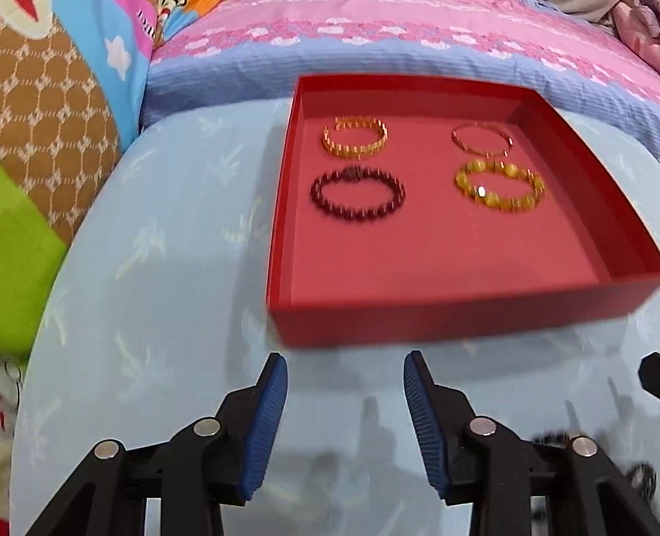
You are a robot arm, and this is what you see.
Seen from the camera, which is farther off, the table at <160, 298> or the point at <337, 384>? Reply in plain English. The table at <160, 298> lies farther out.
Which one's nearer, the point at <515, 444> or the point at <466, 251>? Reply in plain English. The point at <515, 444>, by the look of it.
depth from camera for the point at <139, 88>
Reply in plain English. 35.4 centimeters.
